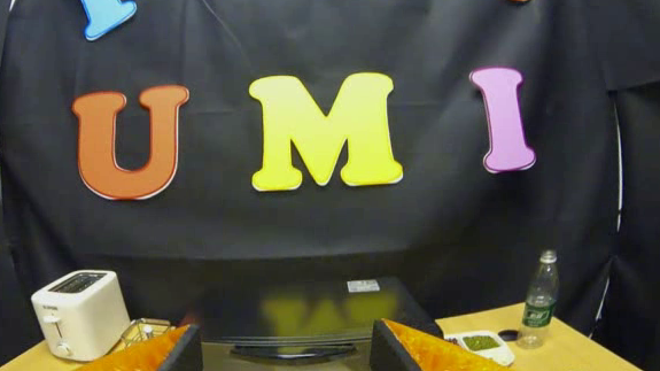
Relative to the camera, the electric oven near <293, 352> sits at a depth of 36.1 cm.
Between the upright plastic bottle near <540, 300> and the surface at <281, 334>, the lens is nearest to the surface at <281, 334>.
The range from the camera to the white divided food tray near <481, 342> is 59.3 cm.
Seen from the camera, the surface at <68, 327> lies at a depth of 46.6 cm.
